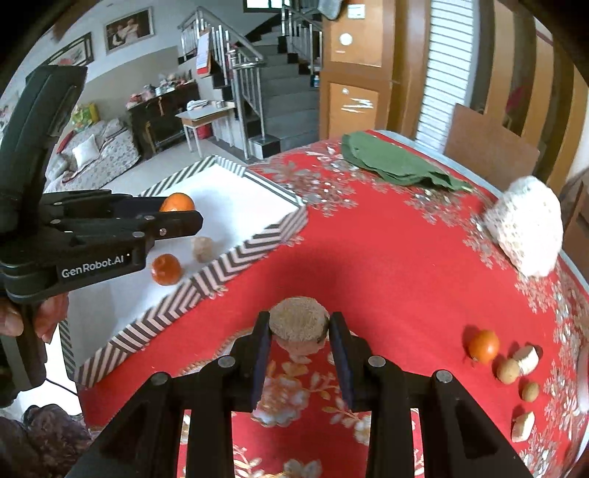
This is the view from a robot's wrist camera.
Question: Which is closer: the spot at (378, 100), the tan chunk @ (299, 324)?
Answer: the tan chunk @ (299, 324)

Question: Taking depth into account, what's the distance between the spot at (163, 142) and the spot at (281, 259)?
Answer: 325.2 centimeters

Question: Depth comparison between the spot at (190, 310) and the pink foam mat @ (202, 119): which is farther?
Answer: can't see any pink foam mat

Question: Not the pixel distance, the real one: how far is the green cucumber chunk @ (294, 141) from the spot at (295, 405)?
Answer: green cucumber chunk not found

